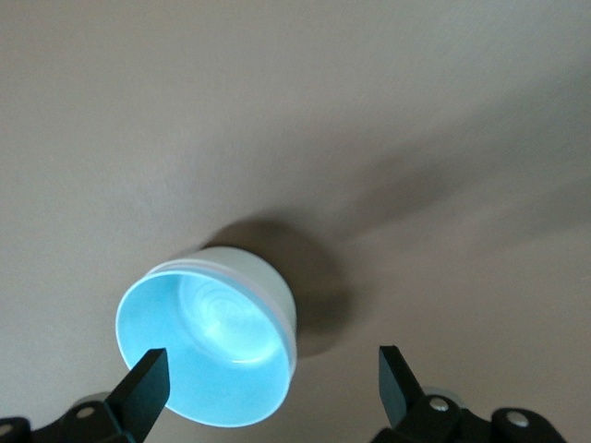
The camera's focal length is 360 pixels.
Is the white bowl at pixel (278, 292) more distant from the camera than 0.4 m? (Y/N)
N

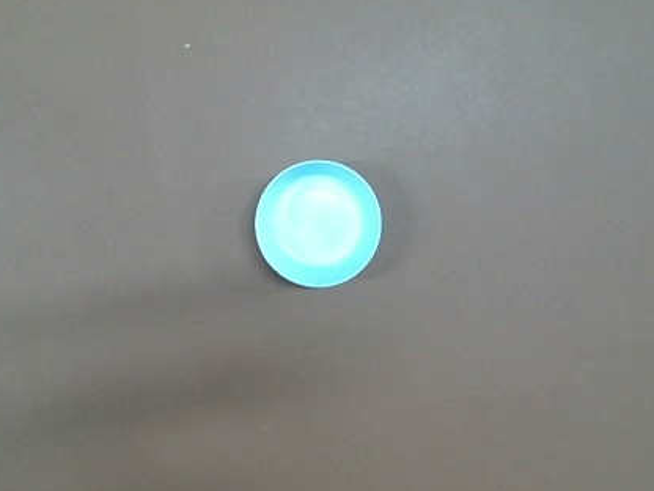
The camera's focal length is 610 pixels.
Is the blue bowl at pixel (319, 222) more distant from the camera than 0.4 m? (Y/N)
Y

